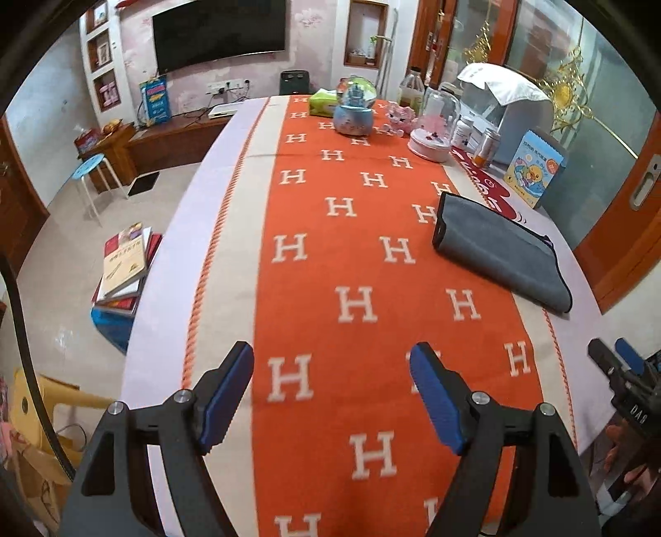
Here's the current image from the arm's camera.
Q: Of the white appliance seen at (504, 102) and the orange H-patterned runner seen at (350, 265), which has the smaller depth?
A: orange H-patterned runner
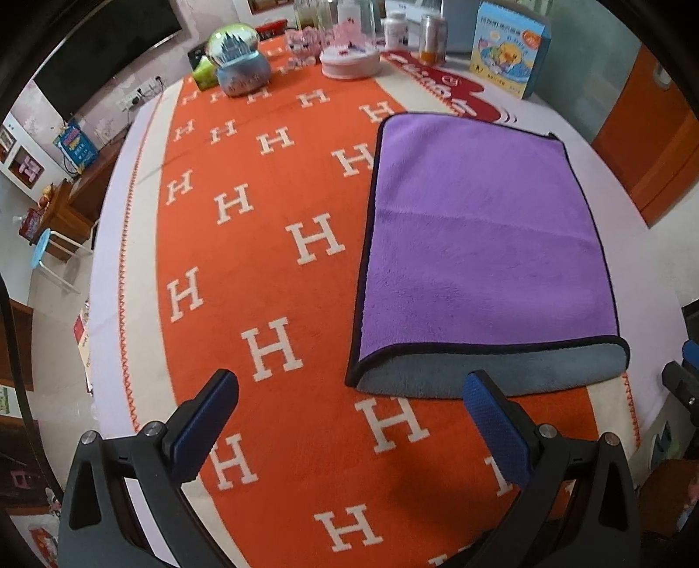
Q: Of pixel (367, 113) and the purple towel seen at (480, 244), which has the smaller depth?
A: purple towel seen at (480, 244)
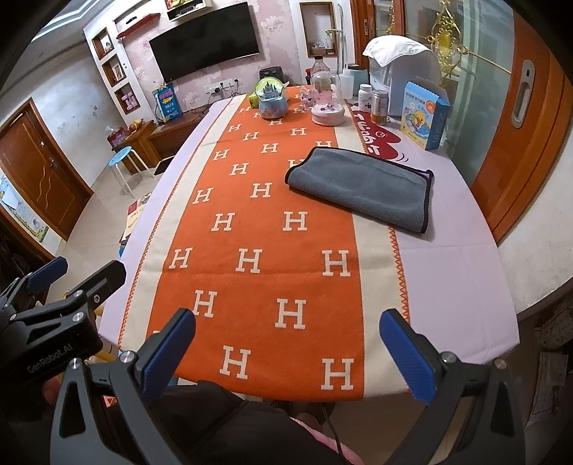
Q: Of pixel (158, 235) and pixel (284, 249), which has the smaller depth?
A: pixel (284, 249)
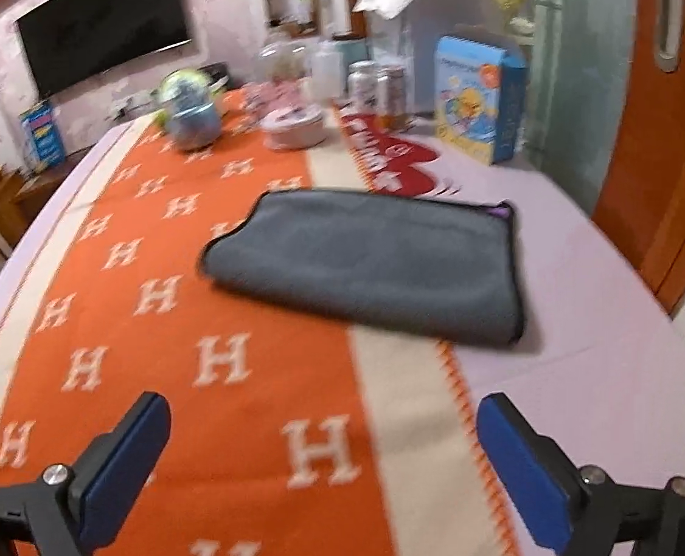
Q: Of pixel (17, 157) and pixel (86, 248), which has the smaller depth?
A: pixel (86, 248)
